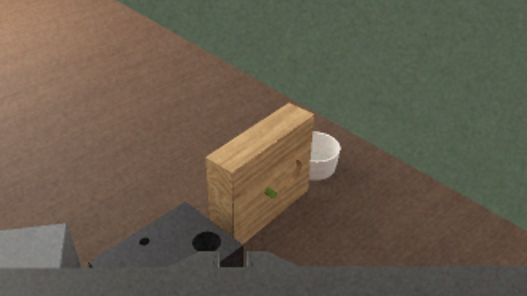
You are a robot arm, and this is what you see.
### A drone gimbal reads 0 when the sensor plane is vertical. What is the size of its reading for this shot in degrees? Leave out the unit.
37

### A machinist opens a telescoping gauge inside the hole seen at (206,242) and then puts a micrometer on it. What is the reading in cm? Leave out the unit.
2.1

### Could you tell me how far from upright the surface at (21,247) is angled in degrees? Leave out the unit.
90

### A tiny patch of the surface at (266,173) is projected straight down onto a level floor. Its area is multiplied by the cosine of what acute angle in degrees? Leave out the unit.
90

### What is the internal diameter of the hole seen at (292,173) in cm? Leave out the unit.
2.5

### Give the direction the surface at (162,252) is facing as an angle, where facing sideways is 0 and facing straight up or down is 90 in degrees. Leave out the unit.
90

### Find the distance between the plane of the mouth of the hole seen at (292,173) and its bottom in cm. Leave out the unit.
0.5

